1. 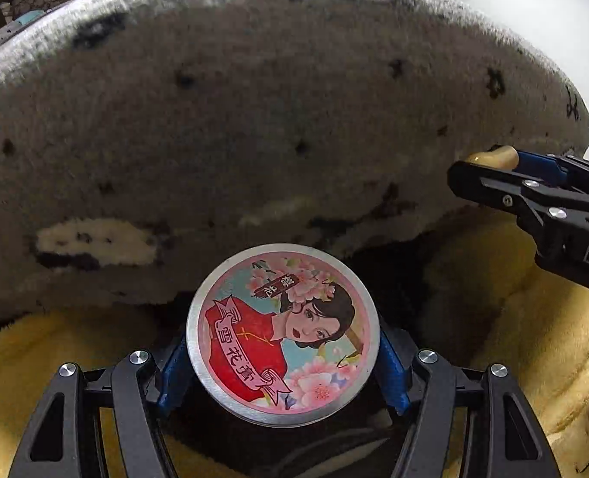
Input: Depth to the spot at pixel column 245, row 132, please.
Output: The spot at pixel column 245, row 132 sits about 4.4 inches away.
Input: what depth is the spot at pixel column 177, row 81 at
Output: I'd say 3.4 inches.
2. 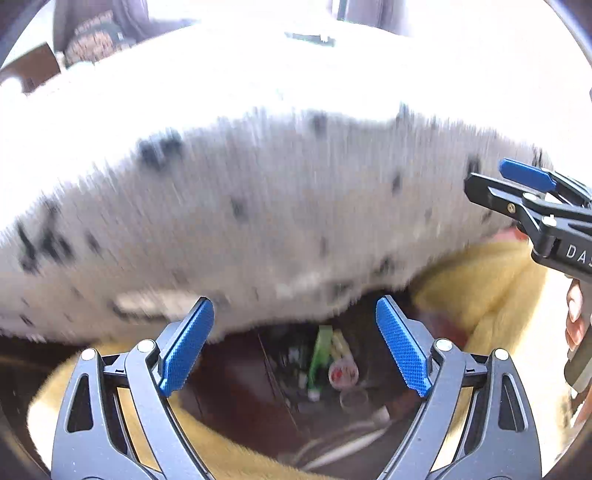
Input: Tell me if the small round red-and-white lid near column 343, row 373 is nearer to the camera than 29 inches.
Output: Yes
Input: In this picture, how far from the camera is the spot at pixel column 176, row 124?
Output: The depth is 4.5 inches.
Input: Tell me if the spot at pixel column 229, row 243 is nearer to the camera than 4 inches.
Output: No
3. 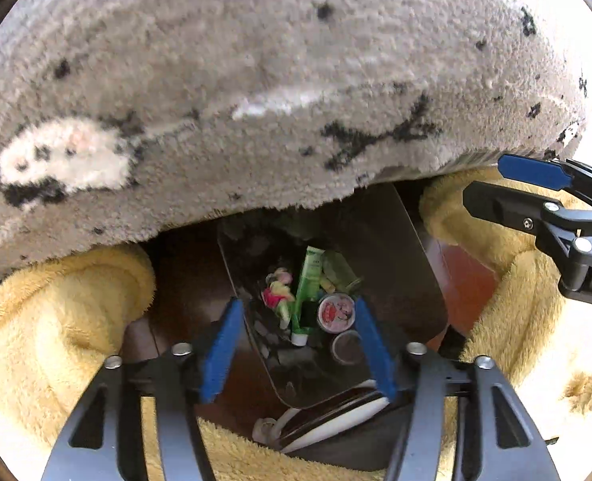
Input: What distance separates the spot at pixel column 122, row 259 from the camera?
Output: The camera is 10.1 inches from the spot at pixel column 122, row 259.
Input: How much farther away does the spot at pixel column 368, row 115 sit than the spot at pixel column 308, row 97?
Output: 0.8 inches more distance.
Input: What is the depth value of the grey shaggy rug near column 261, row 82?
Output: I'd estimate 3.3 inches.
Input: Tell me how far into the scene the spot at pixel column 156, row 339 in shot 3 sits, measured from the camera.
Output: Estimated at 14.0 inches.
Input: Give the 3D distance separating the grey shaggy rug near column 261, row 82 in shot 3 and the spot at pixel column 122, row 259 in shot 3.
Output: 11.1 inches
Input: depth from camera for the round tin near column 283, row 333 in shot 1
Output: 3.2 inches from the camera.
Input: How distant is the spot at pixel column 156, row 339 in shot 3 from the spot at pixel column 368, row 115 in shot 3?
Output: roughly 17.3 inches
